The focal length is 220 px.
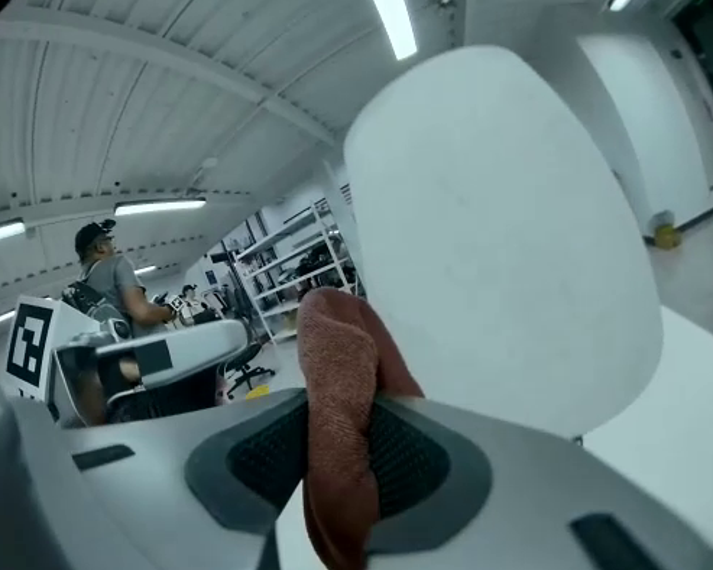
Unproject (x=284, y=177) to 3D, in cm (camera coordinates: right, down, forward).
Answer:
(-121.7, -185.1, 338.0)

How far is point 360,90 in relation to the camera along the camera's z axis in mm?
2128

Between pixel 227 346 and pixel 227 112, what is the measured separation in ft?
8.508

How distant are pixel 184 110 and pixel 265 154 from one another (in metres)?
1.430

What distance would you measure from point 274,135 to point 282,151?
1.491 feet

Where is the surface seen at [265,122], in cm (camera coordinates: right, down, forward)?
(-102.5, -189.3, 204.6)

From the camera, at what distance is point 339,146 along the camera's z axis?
116.94 inches

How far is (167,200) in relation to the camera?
1890 millimetres

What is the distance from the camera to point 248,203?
3.638 m

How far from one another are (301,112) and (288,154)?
3.109 feet

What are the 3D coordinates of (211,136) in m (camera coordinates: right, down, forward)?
(-1.555, -1.635, 1.814)

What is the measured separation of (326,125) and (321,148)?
42.5cm

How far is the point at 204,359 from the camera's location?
0.402 feet

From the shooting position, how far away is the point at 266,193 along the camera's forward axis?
11.750 feet

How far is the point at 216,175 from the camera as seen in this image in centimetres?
255.9

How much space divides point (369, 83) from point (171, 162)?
2498 mm

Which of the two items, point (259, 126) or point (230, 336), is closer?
point (230, 336)

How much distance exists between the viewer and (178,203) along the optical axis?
2059mm

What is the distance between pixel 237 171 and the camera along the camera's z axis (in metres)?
2.749
